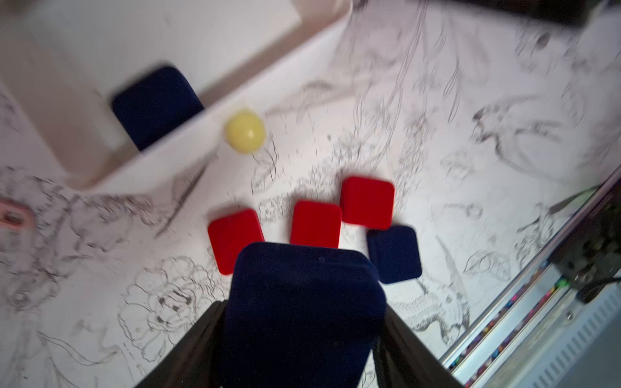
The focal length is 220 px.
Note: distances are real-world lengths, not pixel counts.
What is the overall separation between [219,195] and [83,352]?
21.3cm

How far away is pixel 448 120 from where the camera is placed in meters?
0.278

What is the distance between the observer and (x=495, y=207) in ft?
0.925

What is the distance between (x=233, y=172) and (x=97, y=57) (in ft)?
0.452

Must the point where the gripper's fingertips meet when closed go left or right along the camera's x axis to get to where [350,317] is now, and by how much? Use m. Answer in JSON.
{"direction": "right", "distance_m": 0.017}

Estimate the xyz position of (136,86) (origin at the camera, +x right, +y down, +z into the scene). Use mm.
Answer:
(-117, -70, 156)

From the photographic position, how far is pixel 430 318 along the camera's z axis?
27.0cm

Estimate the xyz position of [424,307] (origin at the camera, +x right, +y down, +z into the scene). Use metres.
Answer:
(0.153, 0.136, 0.269)

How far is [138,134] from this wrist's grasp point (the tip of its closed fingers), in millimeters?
153

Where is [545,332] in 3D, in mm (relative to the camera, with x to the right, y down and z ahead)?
(314, 170, 279)

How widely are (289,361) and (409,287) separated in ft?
0.809

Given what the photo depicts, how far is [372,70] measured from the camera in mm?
270

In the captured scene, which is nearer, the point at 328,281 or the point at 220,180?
the point at 328,281

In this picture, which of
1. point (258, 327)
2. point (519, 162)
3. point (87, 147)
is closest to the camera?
point (258, 327)

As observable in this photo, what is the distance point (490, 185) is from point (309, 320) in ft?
1.068

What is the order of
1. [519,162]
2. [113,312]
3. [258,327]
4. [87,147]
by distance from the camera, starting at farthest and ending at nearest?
[519,162]
[113,312]
[87,147]
[258,327]

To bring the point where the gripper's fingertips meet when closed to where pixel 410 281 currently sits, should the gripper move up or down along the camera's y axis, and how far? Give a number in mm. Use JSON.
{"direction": "down", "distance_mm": 55}

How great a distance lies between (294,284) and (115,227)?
0.863 ft

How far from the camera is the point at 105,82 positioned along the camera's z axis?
16.5 centimetres

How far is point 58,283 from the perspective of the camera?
233mm

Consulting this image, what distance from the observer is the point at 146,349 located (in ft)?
0.787

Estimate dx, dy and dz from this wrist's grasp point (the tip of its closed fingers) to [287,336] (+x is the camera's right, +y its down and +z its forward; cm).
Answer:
(-0.4, -0.6, -2.5)

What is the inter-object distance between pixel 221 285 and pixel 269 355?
0.660ft

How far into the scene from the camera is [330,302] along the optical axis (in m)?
0.071

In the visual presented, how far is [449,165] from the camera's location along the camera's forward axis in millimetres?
277

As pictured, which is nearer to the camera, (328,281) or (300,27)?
(328,281)
